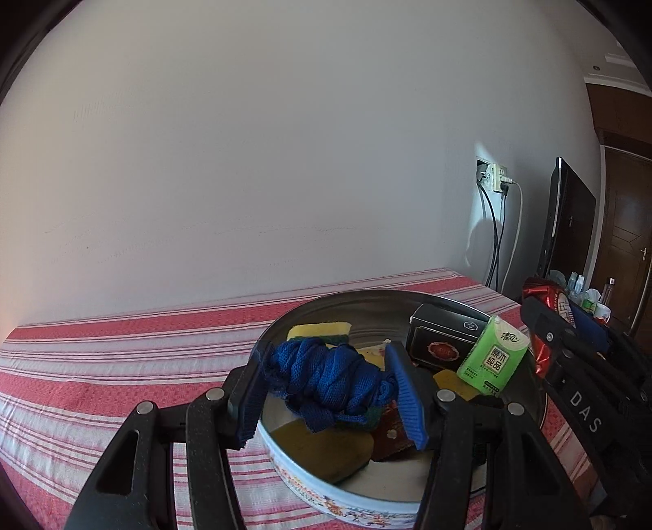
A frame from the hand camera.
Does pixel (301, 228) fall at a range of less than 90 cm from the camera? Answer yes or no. yes
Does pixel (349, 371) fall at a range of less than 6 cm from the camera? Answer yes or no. no
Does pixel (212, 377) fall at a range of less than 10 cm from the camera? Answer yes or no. no
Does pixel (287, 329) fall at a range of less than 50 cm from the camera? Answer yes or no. yes
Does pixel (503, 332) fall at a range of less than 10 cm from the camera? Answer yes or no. no
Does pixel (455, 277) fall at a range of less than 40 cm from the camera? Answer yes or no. no
